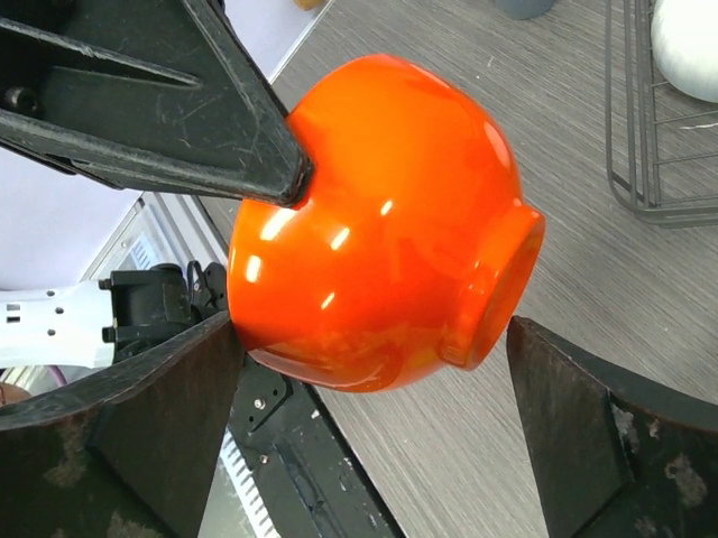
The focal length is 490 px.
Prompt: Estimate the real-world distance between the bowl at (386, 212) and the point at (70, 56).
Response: 3.4 inches

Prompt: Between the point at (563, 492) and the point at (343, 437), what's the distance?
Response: 14.3 inches

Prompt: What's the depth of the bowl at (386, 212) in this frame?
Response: 4.5 inches

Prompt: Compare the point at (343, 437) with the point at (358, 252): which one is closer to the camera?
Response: the point at (358, 252)

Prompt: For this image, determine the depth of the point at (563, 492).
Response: 4.0 inches

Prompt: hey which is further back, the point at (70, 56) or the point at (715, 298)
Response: the point at (715, 298)

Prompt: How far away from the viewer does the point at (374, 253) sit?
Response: 4.5 inches

